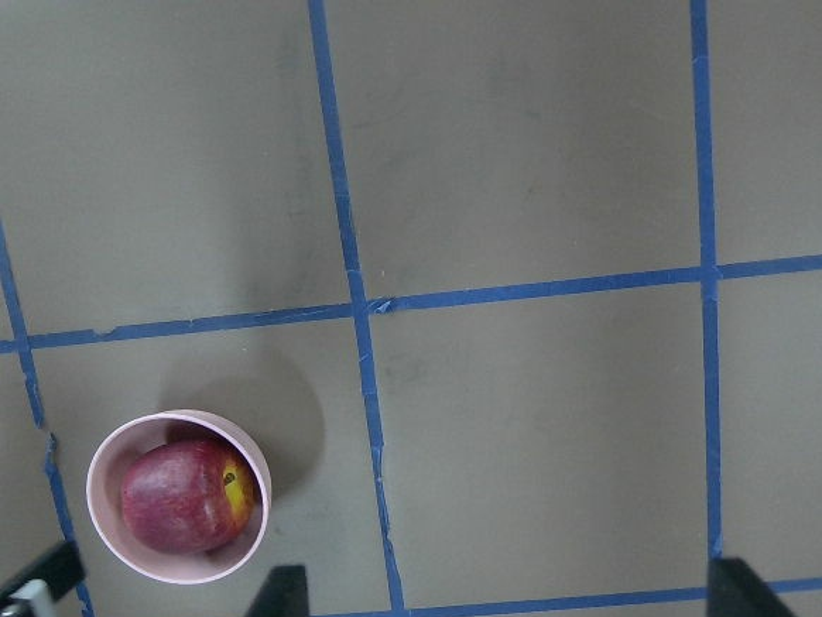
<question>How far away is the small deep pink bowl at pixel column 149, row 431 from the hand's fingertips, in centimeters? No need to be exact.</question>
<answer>It's 35 centimetres.</answer>
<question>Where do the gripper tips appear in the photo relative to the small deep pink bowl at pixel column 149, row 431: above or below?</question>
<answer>The gripper tips appear below the small deep pink bowl at pixel column 149, row 431 in the photo.</answer>
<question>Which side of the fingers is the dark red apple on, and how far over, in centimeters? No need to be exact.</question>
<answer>It comes to 18 centimetres to the left.</answer>
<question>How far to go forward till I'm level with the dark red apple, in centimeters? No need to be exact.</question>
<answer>That'd be 24 centimetres.</answer>
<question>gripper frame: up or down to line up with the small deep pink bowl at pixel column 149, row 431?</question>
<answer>It's down in the gripper's frame.</answer>
